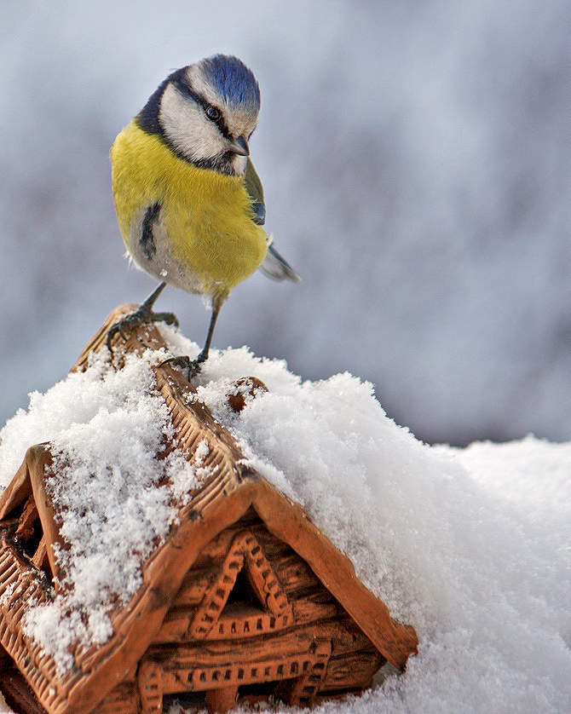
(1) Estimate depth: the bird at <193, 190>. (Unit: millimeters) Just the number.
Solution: 226
